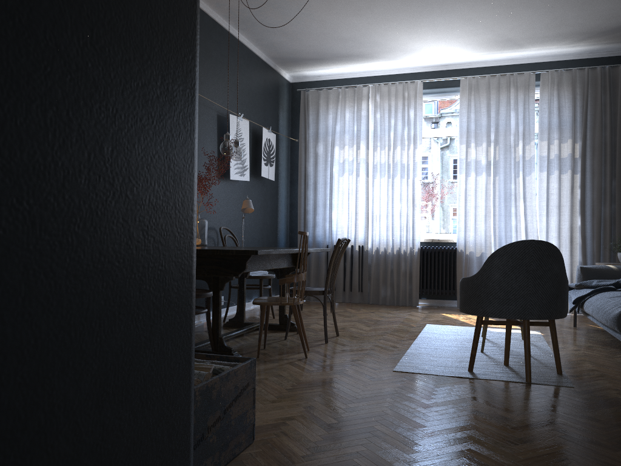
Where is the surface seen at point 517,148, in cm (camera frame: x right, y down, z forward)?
(240, -108, 623)

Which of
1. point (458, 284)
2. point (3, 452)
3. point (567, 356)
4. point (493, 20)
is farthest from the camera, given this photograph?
point (458, 284)

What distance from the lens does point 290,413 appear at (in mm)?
2439

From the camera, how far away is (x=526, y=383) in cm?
303

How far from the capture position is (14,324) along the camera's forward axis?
3.02ft

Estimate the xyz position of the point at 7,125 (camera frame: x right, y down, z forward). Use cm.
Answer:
(-51, -20, 90)

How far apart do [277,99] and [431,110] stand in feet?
6.55

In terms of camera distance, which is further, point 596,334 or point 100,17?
point 596,334

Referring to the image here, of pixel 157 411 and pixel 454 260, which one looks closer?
pixel 157 411

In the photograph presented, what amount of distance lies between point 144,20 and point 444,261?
18.7ft

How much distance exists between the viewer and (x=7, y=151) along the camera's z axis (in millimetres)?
905

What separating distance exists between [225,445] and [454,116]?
19.4 feet

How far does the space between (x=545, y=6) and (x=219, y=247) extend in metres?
3.76

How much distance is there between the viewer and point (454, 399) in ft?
8.84

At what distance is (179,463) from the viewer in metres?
1.43

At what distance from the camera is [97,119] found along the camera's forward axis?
1.11 meters

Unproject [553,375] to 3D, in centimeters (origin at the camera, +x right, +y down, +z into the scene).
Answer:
(145, 80, 320)

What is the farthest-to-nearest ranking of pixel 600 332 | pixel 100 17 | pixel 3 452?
1. pixel 600 332
2. pixel 100 17
3. pixel 3 452

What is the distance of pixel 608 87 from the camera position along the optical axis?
5949 millimetres

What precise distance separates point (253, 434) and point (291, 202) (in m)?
5.42

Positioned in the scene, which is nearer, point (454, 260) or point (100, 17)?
point (100, 17)

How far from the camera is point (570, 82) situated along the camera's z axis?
6113 millimetres

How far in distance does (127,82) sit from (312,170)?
5.89 meters
